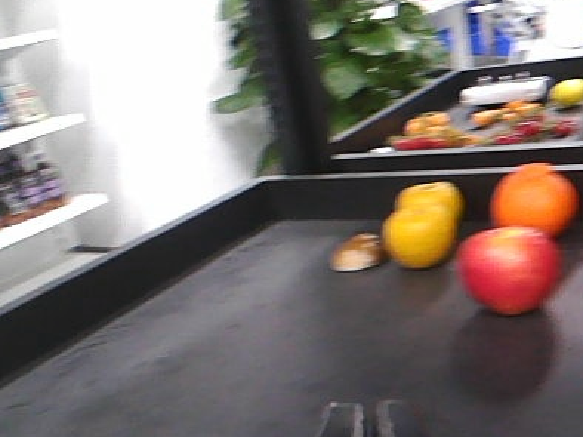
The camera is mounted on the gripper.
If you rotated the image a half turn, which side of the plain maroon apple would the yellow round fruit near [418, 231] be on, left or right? right
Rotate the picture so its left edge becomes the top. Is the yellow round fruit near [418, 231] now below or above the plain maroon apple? above
